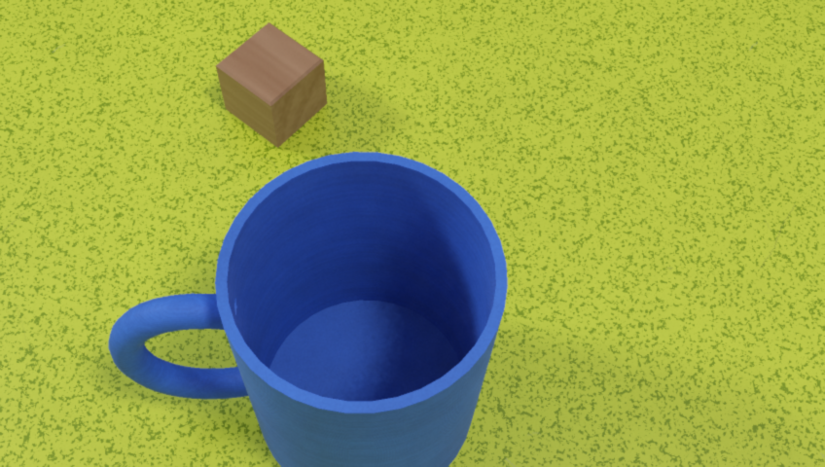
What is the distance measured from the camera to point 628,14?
1.368 ft

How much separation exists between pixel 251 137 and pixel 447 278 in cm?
12.4

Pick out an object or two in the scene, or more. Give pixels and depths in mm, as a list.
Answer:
- mug (343, 314): 336 mm

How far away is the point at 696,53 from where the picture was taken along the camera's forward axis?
1.336ft

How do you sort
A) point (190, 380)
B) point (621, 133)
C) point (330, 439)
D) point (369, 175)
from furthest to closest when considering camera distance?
point (621, 133) > point (190, 380) > point (369, 175) > point (330, 439)

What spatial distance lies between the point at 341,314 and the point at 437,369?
0.04m

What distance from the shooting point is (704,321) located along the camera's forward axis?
344 mm

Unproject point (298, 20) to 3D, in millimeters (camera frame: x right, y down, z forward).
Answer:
(-51, -94, 408)

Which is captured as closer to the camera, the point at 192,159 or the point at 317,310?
the point at 317,310

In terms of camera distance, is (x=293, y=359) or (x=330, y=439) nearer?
(x=330, y=439)

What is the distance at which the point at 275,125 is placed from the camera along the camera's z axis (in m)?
0.36

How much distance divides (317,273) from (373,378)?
0.144 ft

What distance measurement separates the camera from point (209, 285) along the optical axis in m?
0.34

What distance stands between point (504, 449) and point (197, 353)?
0.374ft

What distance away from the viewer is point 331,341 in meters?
0.33

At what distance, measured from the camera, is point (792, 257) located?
358 mm

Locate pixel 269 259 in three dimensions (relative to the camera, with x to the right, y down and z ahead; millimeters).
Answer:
(-43, 8, 277)

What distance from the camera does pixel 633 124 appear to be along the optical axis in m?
0.39
